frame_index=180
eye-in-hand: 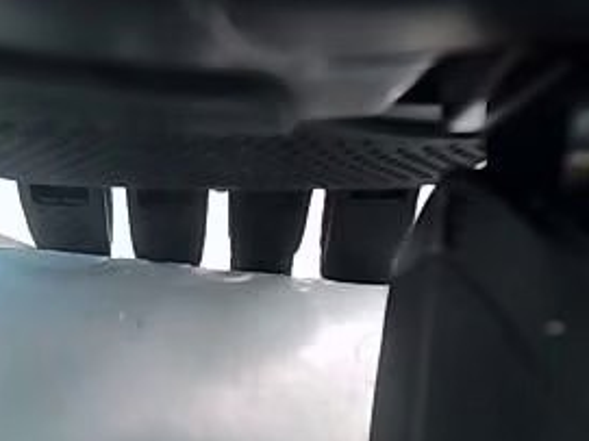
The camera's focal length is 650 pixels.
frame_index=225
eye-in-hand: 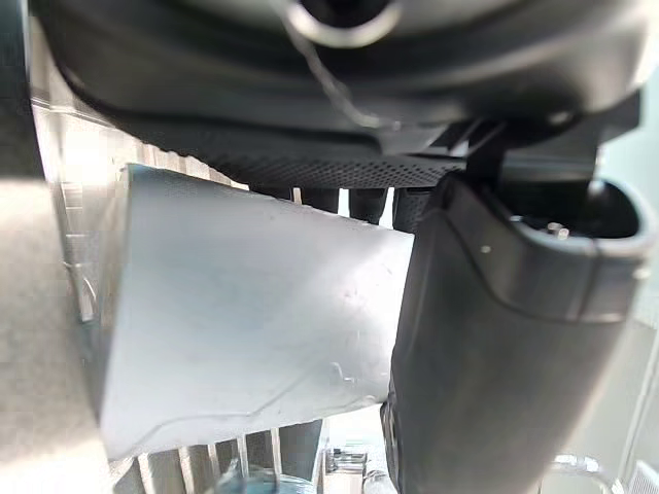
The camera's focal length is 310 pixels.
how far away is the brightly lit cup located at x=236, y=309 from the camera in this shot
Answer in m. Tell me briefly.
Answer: Close to 0.068 m.
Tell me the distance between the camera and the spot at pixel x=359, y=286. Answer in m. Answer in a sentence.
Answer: That's 0.087 m.
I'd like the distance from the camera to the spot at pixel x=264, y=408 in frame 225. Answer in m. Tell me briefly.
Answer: 0.073 m from the camera.
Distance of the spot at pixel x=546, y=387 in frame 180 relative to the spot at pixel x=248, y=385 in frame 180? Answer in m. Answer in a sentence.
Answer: The distance is about 0.037 m.
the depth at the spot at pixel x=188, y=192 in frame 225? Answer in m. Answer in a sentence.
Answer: Its depth is about 0.069 m.
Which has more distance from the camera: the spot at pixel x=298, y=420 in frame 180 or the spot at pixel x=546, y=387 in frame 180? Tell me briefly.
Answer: The spot at pixel x=298, y=420 in frame 180, I'd say.
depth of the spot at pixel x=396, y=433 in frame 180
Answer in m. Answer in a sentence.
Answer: Its depth is about 0.068 m.
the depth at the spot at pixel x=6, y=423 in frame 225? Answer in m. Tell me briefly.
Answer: Maybe 0.062 m.
